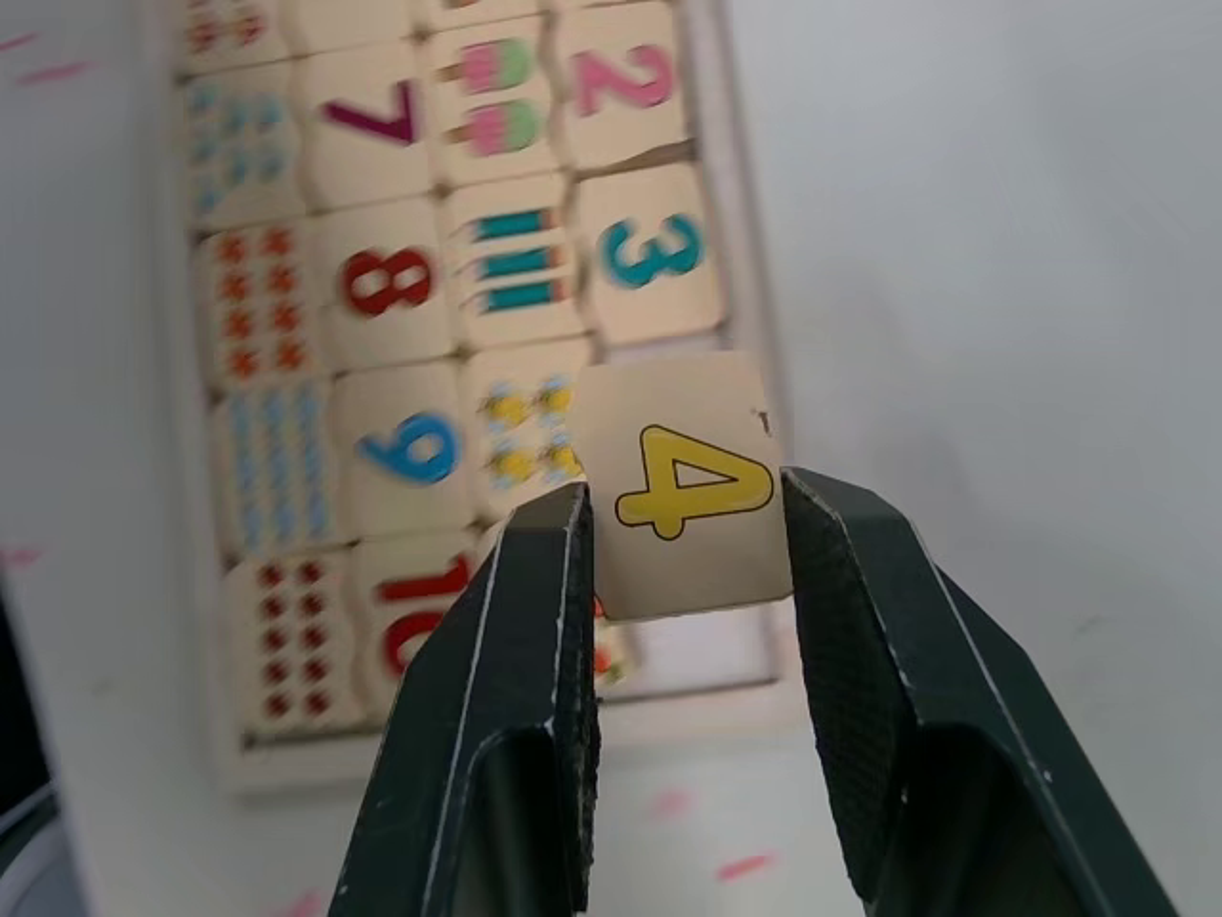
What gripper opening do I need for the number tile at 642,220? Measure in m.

0.026 m

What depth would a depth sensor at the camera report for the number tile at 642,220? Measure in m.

0.160 m

